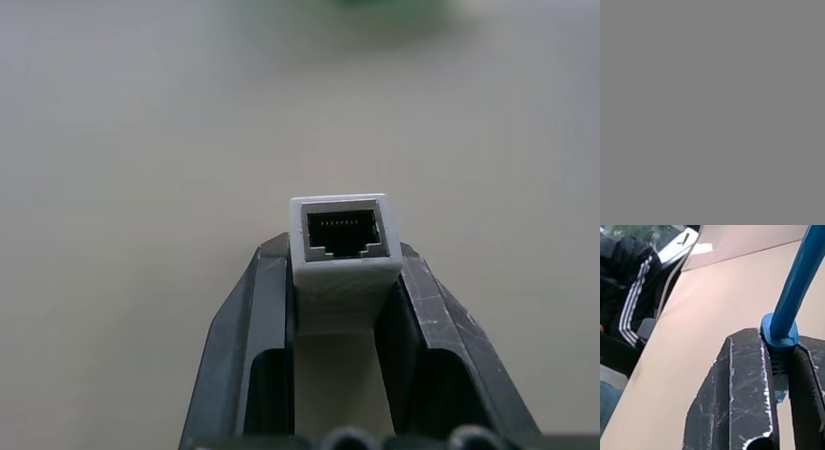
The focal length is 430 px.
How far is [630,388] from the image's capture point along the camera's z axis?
78.4cm

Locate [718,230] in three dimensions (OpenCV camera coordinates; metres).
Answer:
(0.011, -0.167, 0.665)

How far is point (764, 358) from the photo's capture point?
0.081 m

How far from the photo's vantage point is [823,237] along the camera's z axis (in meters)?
0.074

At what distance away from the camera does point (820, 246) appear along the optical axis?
75 millimetres

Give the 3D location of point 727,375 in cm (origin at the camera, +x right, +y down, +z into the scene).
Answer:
(0.3, 0.7, 7.6)

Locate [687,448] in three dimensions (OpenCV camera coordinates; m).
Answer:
(-0.004, 0.016, 0.063)

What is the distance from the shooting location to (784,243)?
1.455 ft

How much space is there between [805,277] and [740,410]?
1.13 inches

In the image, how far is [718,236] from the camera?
0.653 meters

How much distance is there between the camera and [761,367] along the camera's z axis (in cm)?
7.7

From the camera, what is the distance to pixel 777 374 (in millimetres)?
94

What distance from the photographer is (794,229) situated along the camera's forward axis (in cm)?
43.4
